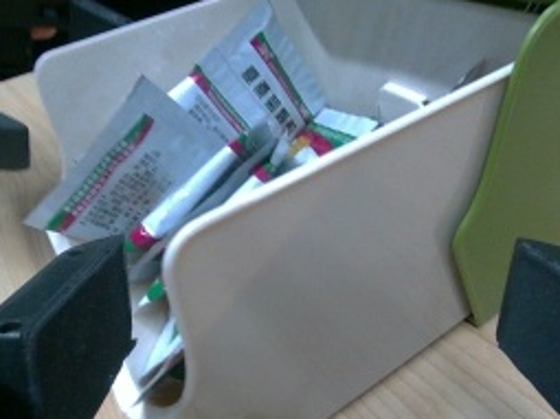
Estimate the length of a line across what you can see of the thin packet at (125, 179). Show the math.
True size ≈ 6.5 cm
Endpoints: (78, 237), (182, 110)
Size in pixels = √((182 - 78)² + (237 - 110)²) = 164 px
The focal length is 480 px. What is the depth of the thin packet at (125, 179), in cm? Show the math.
Distance from the camera = focal length · true size / size in pixels = 480 · 6.5 / 164 = 19.0 cm
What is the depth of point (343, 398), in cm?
17.3
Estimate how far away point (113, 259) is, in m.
0.086
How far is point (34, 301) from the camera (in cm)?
6.9
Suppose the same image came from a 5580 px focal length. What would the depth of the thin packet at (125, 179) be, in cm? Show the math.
Distance from the camera = focal length · true size / size in pixels = 5580 · 6.5 / 164 = 221.2 cm
